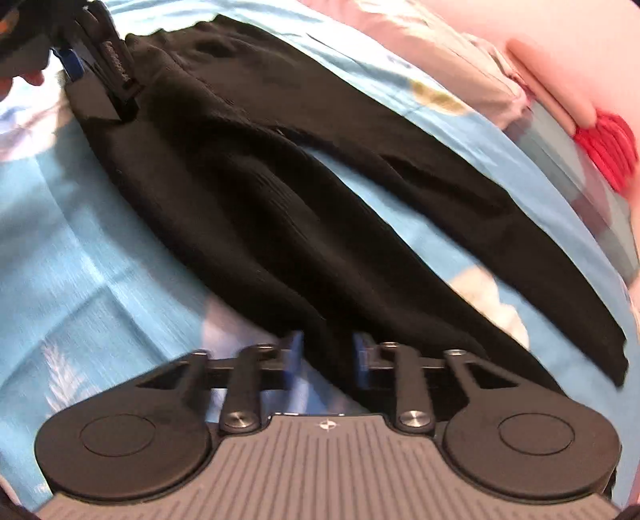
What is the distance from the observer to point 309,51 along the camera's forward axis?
0.361 m

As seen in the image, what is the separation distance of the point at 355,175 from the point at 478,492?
0.253m

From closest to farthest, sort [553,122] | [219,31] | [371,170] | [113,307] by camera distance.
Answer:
[113,307] → [371,170] → [219,31] → [553,122]

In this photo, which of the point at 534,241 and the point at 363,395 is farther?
the point at 534,241

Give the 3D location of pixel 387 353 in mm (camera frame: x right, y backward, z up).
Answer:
(20, -98, -30)

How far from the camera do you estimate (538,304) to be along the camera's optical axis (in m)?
0.259

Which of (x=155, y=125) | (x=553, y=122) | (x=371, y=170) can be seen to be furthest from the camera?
(x=553, y=122)

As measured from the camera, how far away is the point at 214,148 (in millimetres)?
174

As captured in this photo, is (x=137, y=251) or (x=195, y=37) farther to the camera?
(x=195, y=37)

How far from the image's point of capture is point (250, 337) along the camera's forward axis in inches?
5.74

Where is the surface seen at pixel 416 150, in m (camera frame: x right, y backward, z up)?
(0.096, -0.297, 0.122)

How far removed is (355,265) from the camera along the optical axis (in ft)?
0.552

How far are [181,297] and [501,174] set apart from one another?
15.65 inches

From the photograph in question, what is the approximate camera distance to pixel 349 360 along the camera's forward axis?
149mm

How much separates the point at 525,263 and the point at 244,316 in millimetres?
290

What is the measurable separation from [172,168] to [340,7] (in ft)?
3.274

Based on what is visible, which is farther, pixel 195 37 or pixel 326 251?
pixel 195 37

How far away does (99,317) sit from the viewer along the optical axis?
0.132 m

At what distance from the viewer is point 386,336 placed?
0.500ft

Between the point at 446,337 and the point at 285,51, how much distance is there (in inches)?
15.29

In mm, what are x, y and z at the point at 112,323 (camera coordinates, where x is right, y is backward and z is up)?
(-120, -134, -33)

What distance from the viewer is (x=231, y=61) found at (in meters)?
0.294

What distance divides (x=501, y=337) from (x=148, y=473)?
0.712 feet
